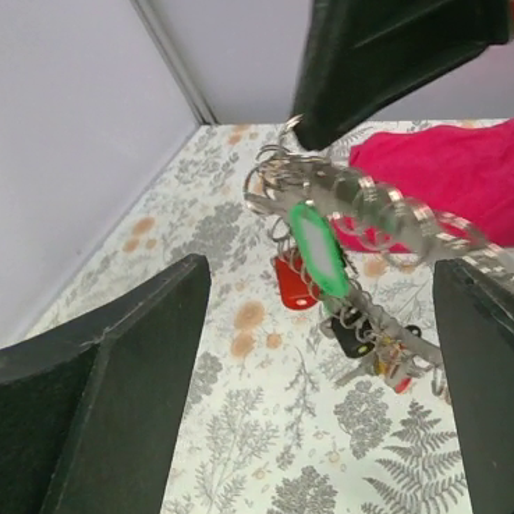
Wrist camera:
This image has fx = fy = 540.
Query: fingertips—the green key tag distance? [inches] Spell it out.
Result: Two inches.
